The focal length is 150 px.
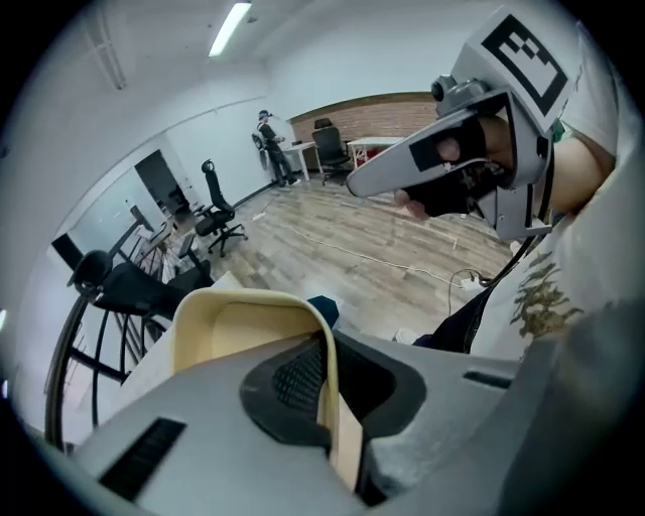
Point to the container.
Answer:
(243, 328)

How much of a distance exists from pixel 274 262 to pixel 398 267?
1.242 metres

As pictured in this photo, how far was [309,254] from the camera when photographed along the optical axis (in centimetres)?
158.0

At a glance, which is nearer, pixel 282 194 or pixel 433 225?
pixel 433 225

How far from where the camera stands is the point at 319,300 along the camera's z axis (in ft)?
2.779

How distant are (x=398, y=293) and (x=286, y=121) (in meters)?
4.285

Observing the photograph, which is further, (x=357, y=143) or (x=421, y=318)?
(x=357, y=143)

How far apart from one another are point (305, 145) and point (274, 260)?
9.083ft

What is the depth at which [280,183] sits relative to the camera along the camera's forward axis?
335.8 centimetres

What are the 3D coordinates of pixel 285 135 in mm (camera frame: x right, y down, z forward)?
(-962, -2964, 3119)

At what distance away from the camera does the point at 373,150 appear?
2250 millimetres

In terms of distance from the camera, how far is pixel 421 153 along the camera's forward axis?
0.073 m

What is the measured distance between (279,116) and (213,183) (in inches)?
104.40

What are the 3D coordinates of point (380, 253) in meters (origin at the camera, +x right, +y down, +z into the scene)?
(0.528, -0.021, 1.396)

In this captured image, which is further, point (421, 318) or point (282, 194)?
point (282, 194)

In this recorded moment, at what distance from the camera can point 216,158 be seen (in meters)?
2.465

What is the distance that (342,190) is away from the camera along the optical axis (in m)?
2.516

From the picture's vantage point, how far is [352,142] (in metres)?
1.974
